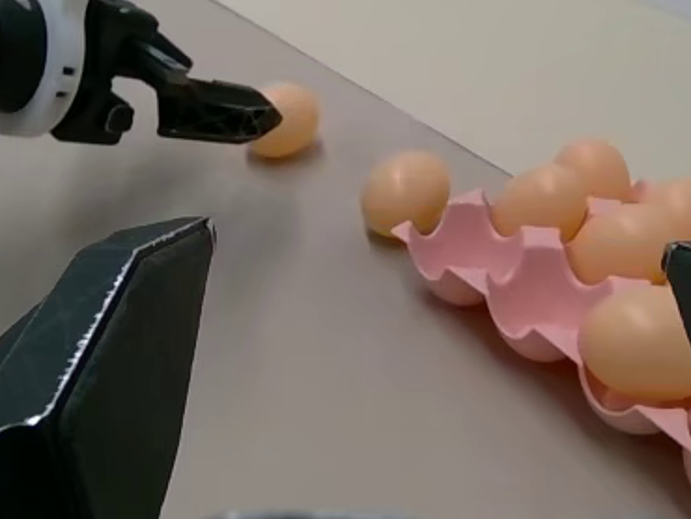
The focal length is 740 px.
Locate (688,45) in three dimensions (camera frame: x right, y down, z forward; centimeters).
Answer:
(29.3, -18.3, 60.2)

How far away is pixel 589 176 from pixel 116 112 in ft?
0.716

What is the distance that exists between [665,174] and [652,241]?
146 millimetres

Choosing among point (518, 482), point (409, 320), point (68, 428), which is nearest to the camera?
point (68, 428)

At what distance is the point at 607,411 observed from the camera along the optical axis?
0.254 meters

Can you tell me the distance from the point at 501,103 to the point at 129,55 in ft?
0.867

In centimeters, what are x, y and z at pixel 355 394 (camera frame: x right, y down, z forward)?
(0.4, 4.9, 27.6)

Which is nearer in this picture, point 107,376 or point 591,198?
point 107,376

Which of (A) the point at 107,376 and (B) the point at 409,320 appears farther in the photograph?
(B) the point at 409,320

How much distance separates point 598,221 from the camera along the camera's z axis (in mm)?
309

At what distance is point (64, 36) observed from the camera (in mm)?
279

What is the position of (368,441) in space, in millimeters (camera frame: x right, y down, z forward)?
(8, 62, 259)

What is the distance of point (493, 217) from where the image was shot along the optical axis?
0.334 m

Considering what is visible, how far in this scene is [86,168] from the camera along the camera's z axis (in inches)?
15.26

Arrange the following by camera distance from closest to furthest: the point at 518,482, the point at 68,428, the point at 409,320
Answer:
the point at 68,428 → the point at 518,482 → the point at 409,320

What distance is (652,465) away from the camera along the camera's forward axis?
257mm

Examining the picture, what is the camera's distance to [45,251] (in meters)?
0.333

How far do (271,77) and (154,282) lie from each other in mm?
443

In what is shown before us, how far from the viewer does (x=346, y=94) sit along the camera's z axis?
1.596 feet

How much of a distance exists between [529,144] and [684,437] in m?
0.244

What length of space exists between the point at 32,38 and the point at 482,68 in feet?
1.122

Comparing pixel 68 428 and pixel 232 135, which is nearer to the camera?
pixel 68 428

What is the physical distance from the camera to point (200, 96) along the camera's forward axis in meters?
0.329
